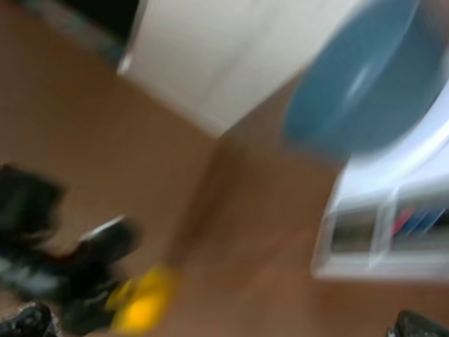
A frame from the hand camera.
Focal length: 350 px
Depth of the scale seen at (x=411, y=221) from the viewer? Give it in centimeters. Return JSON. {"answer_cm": 26.4}
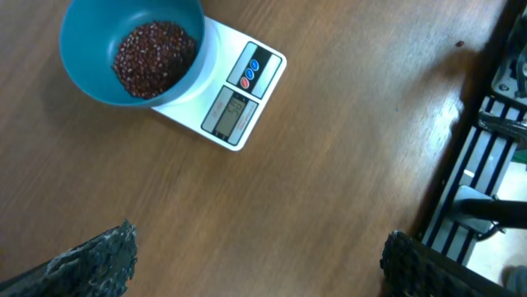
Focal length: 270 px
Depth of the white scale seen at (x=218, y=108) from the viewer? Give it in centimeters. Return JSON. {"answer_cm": 36.5}
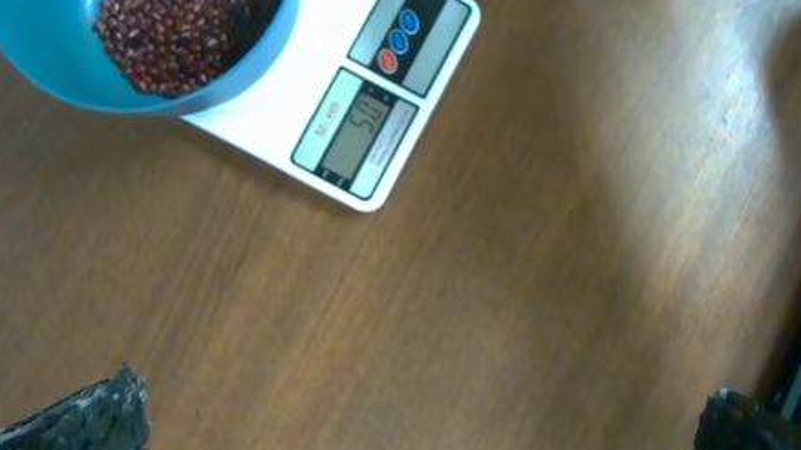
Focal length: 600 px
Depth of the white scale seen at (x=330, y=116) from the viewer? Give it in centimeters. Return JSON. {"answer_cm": 36.5}
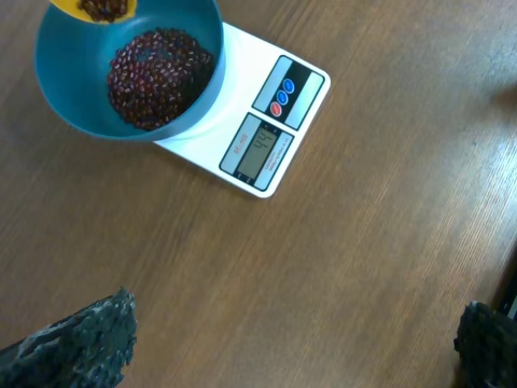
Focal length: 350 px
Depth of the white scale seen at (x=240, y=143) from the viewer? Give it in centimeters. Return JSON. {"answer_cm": 36.5}
